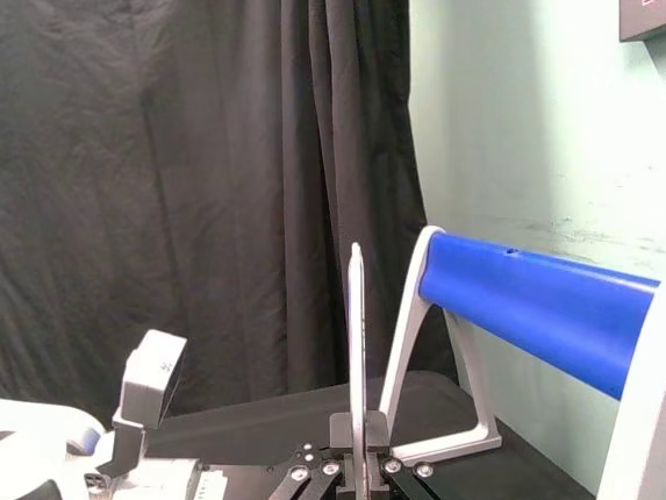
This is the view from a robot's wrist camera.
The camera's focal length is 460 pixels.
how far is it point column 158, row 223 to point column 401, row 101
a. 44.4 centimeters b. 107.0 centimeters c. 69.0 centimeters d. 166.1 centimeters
c. 69.0 centimeters
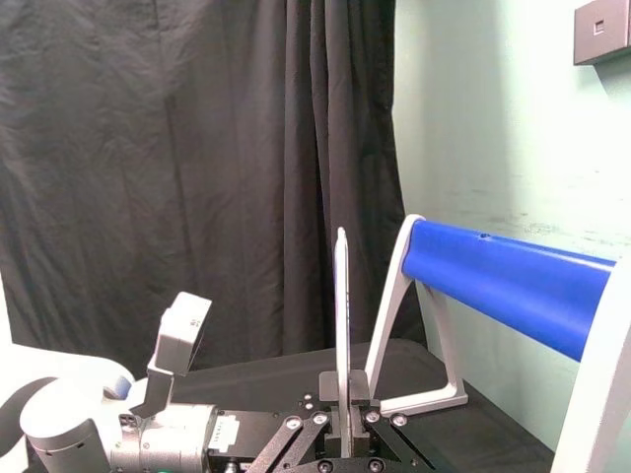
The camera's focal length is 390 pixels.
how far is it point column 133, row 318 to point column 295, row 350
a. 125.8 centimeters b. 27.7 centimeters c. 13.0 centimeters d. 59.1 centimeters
d. 59.1 centimeters
